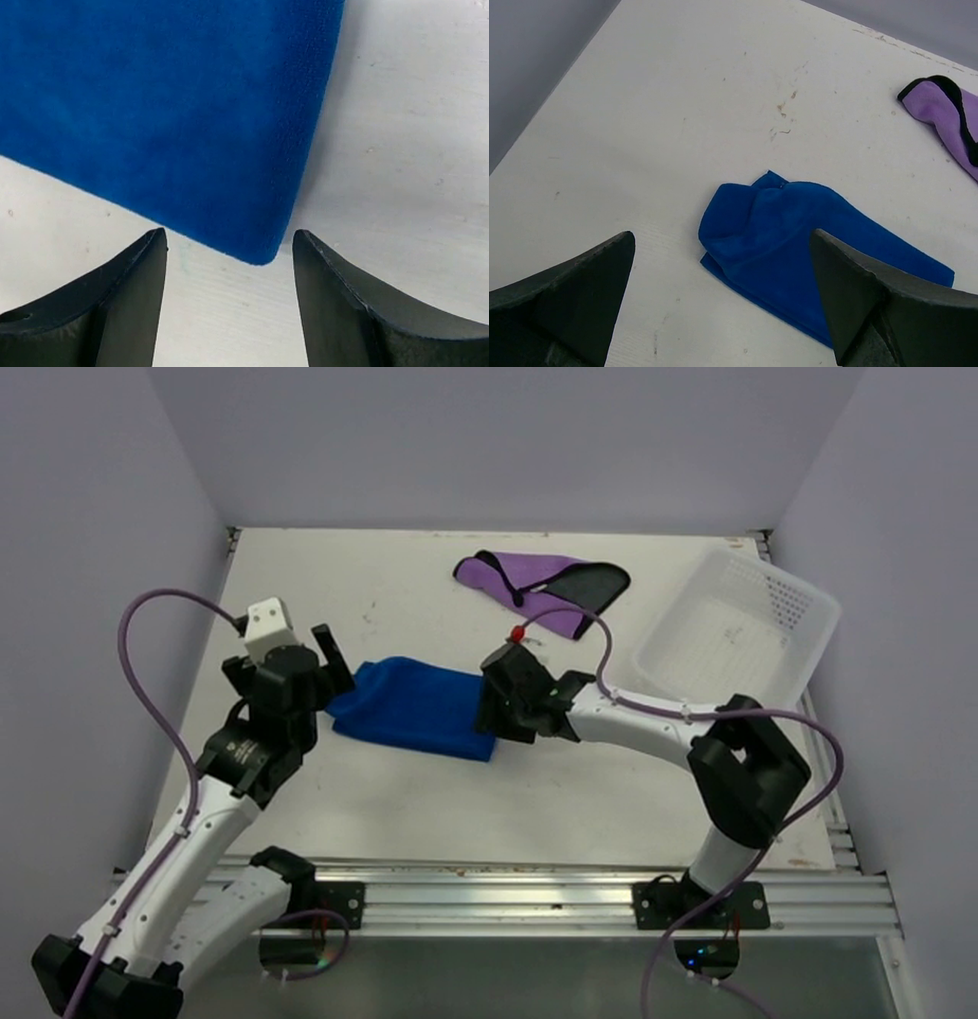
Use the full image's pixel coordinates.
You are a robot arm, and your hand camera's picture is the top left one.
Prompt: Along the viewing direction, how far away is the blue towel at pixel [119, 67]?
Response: 190 millimetres

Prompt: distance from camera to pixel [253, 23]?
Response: 160 millimetres

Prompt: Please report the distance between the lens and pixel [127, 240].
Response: 243 millimetres

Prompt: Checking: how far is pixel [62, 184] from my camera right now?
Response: 246 millimetres

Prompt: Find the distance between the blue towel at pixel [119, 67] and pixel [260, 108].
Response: 70 millimetres

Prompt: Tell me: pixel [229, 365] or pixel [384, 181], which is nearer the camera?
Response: pixel [384, 181]

